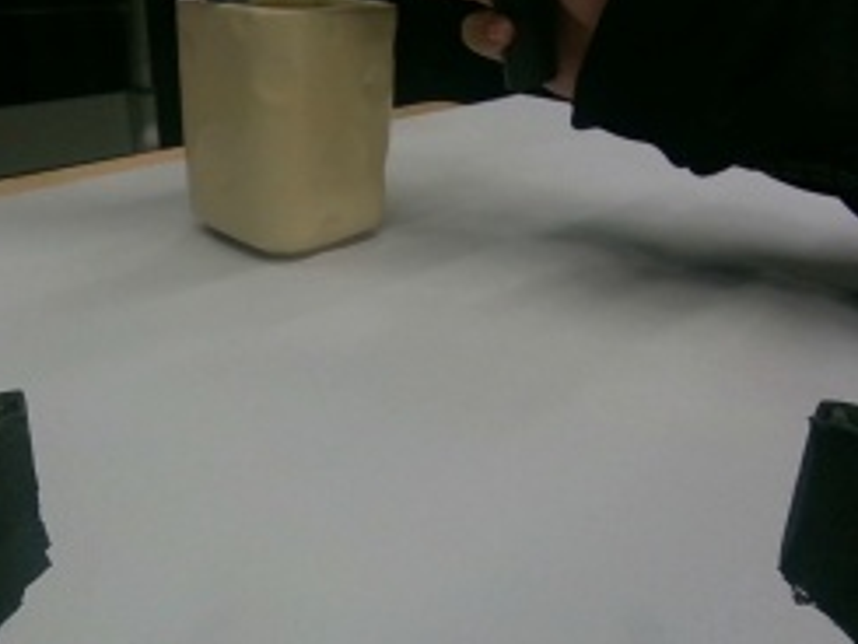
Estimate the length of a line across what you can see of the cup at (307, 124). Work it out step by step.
True span ≈ 10.0 cm
Endpoints: (183, 124), (390, 124)
Span in pixels = 390 - 183 = 207 px
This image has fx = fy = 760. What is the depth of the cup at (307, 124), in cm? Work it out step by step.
Depth = focal length · true span / span in pixels = 760 · 10.0 / 207 = 36.7 cm
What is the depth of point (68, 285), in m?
0.340
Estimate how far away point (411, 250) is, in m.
0.388
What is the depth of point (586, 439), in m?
0.250
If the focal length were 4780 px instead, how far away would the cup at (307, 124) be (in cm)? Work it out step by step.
Depth = focal length · true span / span in pixels = 4780 · 10.0 / 207 = 230.9 cm
